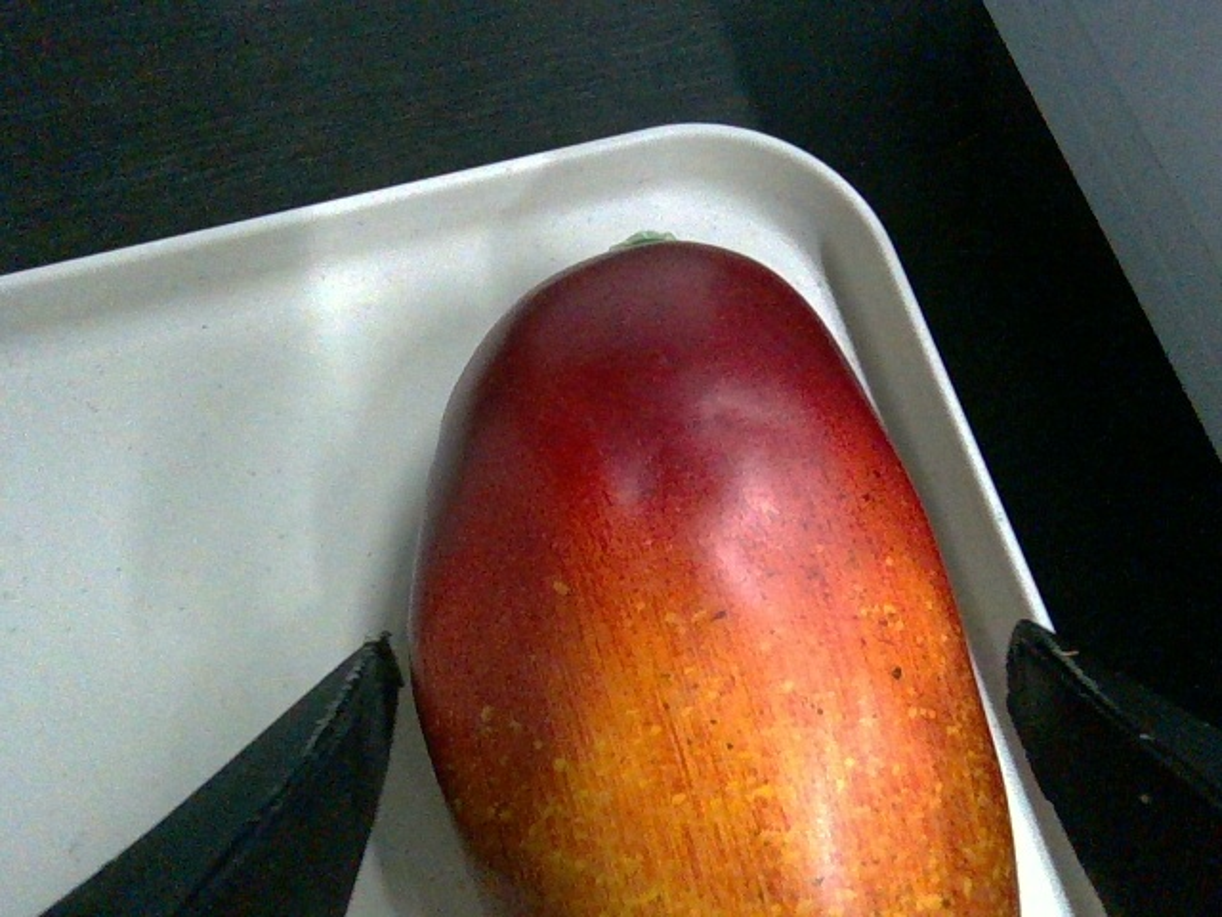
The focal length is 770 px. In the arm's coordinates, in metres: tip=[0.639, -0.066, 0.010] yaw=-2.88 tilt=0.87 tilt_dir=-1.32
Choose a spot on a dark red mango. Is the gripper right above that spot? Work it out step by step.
Dark red mango: at (707, 633)
Where the gripper would land: (696, 645)
Offset right in the picture ≈ -0.001 m
Offset up in the picture ≈ -0.002 m
Picture right, in the arm's axes = (cos(yaw), sin(yaw)) = (cos(-2.88), sin(-2.88)) = (-0.966, -0.259)
Picture up, in the arm's axes = (-sin(yaw), cos(yaw)) = (0.259, -0.966)
Move = offset right × picture right + offset up × picture up = -0.001 × (-0.966, -0.259) + (-0.002) × (0.259, -0.966) = (0.000, 0.002) m
Target = tip + move = (0.639, -0.066) + (0.000, 0.002) = (0.639, -0.064) m
Distance to move = √(0.000² + 0.002²) = 0.002 m
Lined up (within 0.02 m)? 0.002 < 0.02, so yes
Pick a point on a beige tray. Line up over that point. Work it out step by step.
Beige tray: at (193, 480)
Where the gripper would land: (696, 645)
Offset right in the picture ≈ -0.080 m
Offset up in the picture ≈ 0.031 m
Picture right, in the arm's axes = (cos(yaw), sin(yaw)) = (cos(-2.88), sin(-2.88)) = (-0.966, -0.259)
Picture up, in the arm's axes = (-sin(yaw), cos(yaw)) = (0.259, -0.966)
Move = offset right × picture right + offset up × picture up = -0.080 × (-0.966, -0.259) + 0.031 × (0.259, -0.966) = (0.085, -0.009) m
Target = tip + move = (0.639, -0.066) + (0.085, -0.009) = (0.724, -0.075) m
Distance to move = √(0.085² + (-0.009)²) = 0.085 m
Lined up to begin with (within 0.02 m)? 0.085 ≥ 0.02, so no
